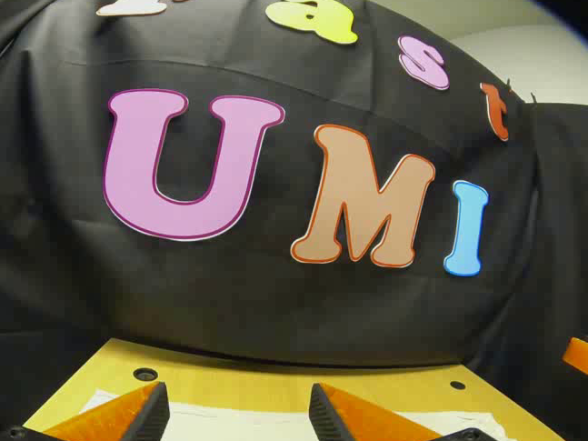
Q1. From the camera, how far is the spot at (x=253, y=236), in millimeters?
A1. 493 mm

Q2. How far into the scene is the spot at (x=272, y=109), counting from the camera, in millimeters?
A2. 504 mm

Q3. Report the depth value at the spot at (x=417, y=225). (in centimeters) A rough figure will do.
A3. 59 cm

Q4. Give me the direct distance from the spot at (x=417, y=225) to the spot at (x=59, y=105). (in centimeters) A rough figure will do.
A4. 78 cm

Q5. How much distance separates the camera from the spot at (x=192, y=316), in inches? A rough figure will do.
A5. 19 in

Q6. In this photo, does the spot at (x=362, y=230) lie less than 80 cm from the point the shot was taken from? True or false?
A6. True

